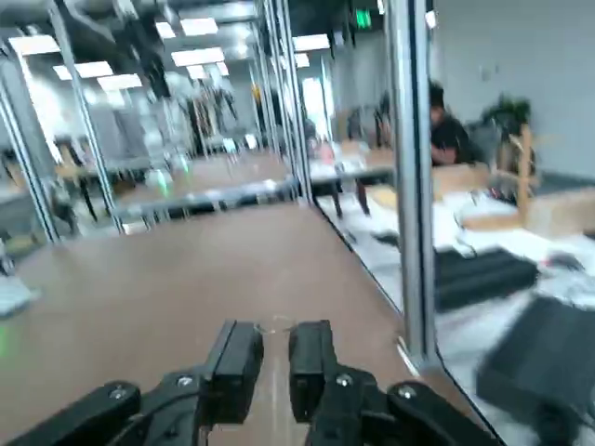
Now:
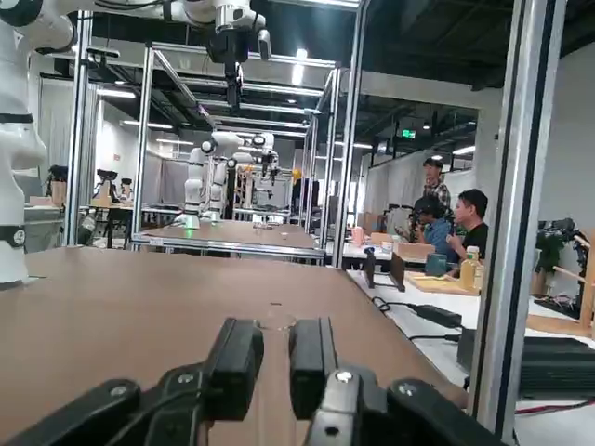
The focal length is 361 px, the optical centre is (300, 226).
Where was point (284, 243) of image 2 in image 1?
[259, 178]
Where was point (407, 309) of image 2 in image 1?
[370, 237]
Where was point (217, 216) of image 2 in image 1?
[187, 158]
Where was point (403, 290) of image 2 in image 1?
[367, 214]
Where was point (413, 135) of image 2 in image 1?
[367, 17]
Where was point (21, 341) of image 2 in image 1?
[50, 365]
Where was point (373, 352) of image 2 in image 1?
[337, 297]
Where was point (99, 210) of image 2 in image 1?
[68, 179]
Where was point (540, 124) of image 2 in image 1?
[420, 117]
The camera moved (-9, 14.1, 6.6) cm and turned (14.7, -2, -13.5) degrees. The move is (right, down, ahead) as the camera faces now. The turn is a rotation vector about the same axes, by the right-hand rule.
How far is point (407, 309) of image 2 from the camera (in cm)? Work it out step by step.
Match in image 1: (370, 237)
Lens distortion: small
Without the rotation = (370, 237) rotated by (-14.7, 2, 13.5) degrees = (371, 351)
Shift in y = 351 - 309 = 42 px
Pixels from centre = 351 - 226 = 125 px
Depth = (focal length · move down - pixels from centre · move ahead) / shift = (361 · 14.1 - 125 · 6.6) / 42 = (5090.1 - 825) / 42 = 4265.1 / 42 = 101.6 cm
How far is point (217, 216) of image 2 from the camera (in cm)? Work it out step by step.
Match in image 1: (187, 158)
Lens distortion: small
Without the rotation = (187, 158) rotated by (-14.7, 2, 13.5) degrees = (211, 229)
Shift in y = 229 - 216 = 13 px
Pixels from centre = 229 - 226 = 3 px
Depth = (focal length · move down - pixels from centre · move ahead) / shift = (361 · 14.1 - 3 · 6.6) / 13 = (5090.1 - 19.8) / 13 = 5070.3 / 13 = 390.0 cm
